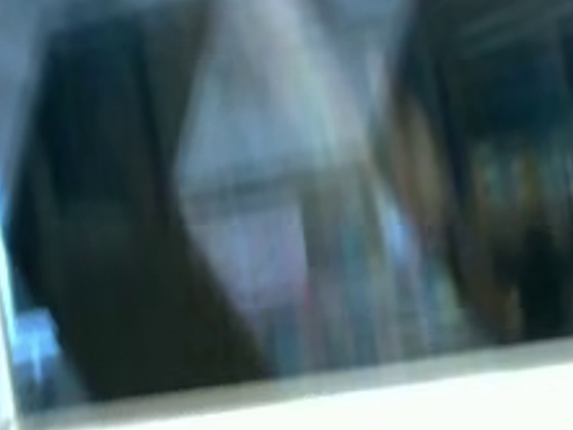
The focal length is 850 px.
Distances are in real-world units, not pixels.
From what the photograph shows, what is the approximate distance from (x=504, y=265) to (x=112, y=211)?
40.1cm

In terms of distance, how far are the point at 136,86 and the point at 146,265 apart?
186 millimetres

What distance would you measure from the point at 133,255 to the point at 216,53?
224 millimetres

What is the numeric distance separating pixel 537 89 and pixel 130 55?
16.50 inches

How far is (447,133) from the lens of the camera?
0.82 m

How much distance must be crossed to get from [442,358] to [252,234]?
22.2cm

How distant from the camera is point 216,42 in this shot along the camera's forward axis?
0.87 metres

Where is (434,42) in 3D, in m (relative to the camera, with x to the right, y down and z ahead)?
(0.149, -0.172, 0.829)

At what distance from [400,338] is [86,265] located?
33.2 cm

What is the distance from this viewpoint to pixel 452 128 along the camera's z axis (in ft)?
2.68

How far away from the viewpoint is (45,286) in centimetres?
90.1

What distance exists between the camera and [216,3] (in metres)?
0.88

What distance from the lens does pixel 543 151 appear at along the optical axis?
800 millimetres

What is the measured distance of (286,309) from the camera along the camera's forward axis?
0.84 metres

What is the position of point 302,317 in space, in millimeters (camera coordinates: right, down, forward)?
(17, 100, 834)

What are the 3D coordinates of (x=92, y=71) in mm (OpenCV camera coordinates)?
(-202, -152, 902)

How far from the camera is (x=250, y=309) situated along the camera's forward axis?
84.7cm

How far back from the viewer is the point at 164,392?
2.835 feet
